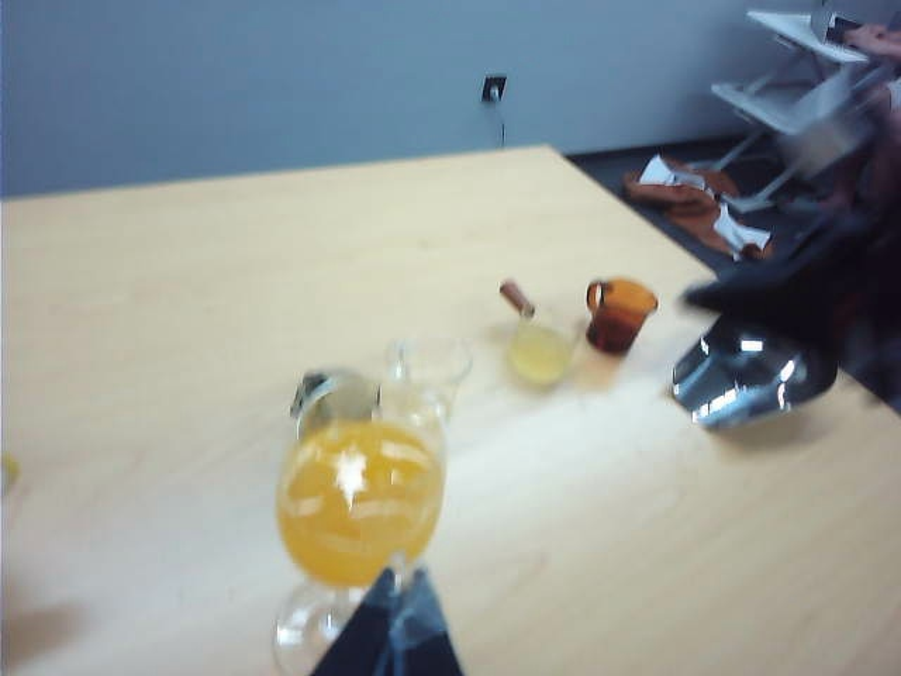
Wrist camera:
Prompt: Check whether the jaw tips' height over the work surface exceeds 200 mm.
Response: Yes

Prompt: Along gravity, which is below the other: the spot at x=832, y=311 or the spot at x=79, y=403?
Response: The spot at x=79, y=403

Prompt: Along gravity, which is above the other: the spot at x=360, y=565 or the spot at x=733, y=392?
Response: The spot at x=360, y=565

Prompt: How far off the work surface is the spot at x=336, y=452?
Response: 174 mm

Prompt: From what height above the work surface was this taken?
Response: 410 mm

